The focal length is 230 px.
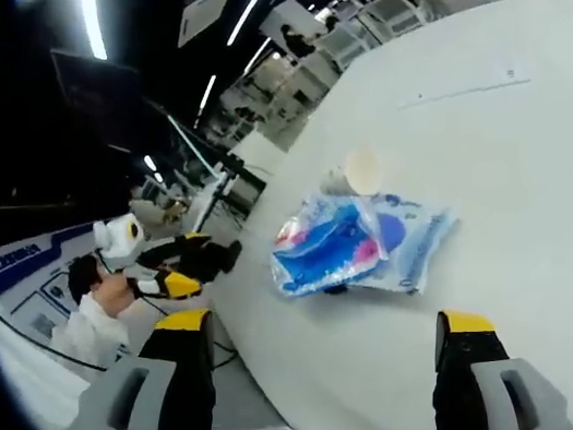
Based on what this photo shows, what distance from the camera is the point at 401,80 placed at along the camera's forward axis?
45.0 centimetres

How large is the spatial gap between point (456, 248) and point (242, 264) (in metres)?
0.494

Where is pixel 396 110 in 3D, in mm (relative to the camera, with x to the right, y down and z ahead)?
(218, -214, 397)

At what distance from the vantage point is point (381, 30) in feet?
8.931

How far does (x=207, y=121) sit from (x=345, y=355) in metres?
5.520

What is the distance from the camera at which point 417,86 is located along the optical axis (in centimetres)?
38.0

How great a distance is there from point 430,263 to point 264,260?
0.356m

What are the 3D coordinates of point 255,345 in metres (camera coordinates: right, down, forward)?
(-0.060, 0.226, 0.355)

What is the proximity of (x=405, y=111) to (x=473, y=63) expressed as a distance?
193 millimetres

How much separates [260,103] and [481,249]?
5293 mm

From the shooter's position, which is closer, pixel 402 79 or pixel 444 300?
pixel 444 300

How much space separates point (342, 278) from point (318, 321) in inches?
3.77

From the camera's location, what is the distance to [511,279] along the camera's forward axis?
119 millimetres

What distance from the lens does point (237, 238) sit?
2.366ft

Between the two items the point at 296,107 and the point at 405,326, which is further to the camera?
the point at 296,107

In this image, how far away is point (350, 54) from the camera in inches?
91.11

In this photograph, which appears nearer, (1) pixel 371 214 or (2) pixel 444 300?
(2) pixel 444 300

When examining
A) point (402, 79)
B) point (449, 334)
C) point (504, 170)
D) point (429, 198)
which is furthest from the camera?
point (402, 79)

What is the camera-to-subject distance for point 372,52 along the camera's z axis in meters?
0.786

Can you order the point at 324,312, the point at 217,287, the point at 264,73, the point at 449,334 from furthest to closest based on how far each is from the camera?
the point at 264,73 > the point at 217,287 > the point at 324,312 > the point at 449,334

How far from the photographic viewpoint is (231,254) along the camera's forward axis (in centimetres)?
64.5

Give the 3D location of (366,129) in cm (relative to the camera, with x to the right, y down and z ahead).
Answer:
(16.8, -18.6, 45.4)

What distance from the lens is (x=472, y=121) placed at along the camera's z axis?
0.228m
